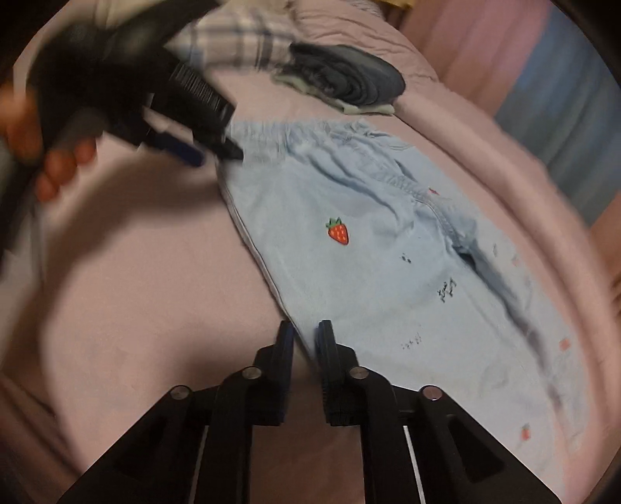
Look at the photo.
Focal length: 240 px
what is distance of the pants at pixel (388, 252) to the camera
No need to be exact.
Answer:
~16cm
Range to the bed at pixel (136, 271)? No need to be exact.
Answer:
~12cm
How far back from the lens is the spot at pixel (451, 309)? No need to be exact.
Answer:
~15cm
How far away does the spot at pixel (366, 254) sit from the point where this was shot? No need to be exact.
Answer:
~16cm
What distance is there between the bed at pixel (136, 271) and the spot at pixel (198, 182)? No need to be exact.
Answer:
~9cm
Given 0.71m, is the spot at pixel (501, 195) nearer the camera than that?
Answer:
yes
